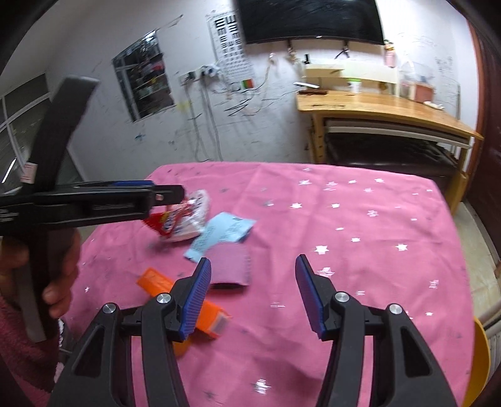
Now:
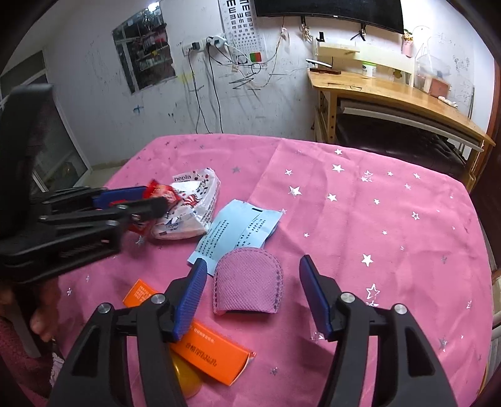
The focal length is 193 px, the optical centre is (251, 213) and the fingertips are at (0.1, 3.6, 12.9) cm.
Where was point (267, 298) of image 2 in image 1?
[238, 274]
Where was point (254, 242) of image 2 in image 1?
[232, 239]
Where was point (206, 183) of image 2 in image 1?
[199, 200]
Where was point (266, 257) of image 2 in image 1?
[239, 247]
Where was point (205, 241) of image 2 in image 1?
[198, 241]
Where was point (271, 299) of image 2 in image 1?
[242, 276]
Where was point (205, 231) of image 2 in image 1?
[199, 233]
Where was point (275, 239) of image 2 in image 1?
[249, 238]
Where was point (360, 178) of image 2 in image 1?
[324, 188]
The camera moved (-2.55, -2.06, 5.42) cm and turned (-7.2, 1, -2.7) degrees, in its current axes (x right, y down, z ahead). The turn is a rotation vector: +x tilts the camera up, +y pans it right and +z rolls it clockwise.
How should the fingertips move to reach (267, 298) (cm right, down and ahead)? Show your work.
Same point in image 1: (238, 274)
Lens distortion: too large to triangulate
Depth by eye ≈ 11.1 cm
Right of the camera ≈ 1.0 cm
Down from the camera ≈ 5.2 cm
From the fingertips = (right, down, depth) - fingertips = (1.0, 5.2, 11.1) - (0.1, 3.6, 12.9) = (0.9, 1.6, -1.8) cm
Is that point where the fingertips would close? maybe
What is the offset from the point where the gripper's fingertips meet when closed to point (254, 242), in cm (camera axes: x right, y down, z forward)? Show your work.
Same point in image 1: (232, 239)
Lens distortion: small
Without the rotation = (232, 239) rotated by (7.2, -1, 2.7) degrees = (228, 214)
Shift in y = 214 - 242 = -28 px
Pixels from centre = 214 - 213 = 1 px
Depth = (focal length * move down - pixels from centre * move ahead) / shift = (193 * (-2.06) - 1 * 5.42) / (-28) = (-397.58 - 5.42) / (-28) = -403 / (-28) = 14.4 cm
Right of the camera = (x - centre x) * depth / focal length = (254 - 251) * 14.4 / 193 = 0.2 cm
Down from the camera = (y - centre y) * depth / focal length = (242 - 213) * 14.4 / 193 = 2.2 cm
From the fingertips = (right, down, depth) - fingertips = (0.2, 2.2, 14.4) - (0.1, 3.6, 12.9) = (0.1, -1.4, 1.5) cm
Is that point where the fingertips would close? no
